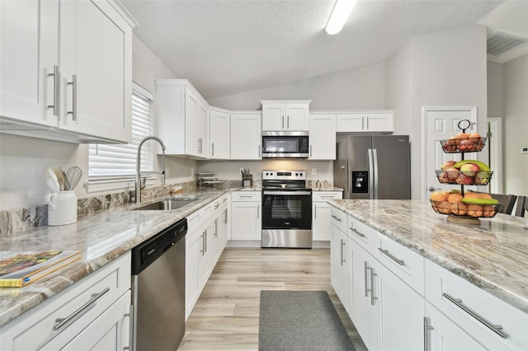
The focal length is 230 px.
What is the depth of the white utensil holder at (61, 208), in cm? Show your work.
Opposite edges: (61, 190), (61, 225)
Real span ≈ 18.4 cm
Span in the image = 225 − 190 = 35 px
Depth = focal length × real span / span in the image = 230 × 18.4 / 35 = 120.9 cm
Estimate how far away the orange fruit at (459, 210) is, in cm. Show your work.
Opposite edges: (451, 209), (467, 209)
Real span ≈ 8.3 cm
Span in the image = 467 − 451 = 16 px
Depth = focal length × real span / span in the image = 230 × 8.3 / 16 = 119.3 cm
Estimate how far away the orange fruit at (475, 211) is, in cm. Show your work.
Opposite edges: (467, 210), (483, 210)
Real span ≈ 8.0 cm
Span in the image = 483 − 467 = 16 px
Depth = focal length × real span / span in the image = 230 × 8.0 / 16 = 115.0 cm
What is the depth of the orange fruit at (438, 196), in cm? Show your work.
Opposite edges: (430, 195), (447, 196)
Real span ≈ 9.3 cm
Span in the image = √((447 − 430)² + (196 − 195)²) = 17 px
Depth = focal length × real span / span in the image = 230 × 9.3 / 17 = 125.8 cm
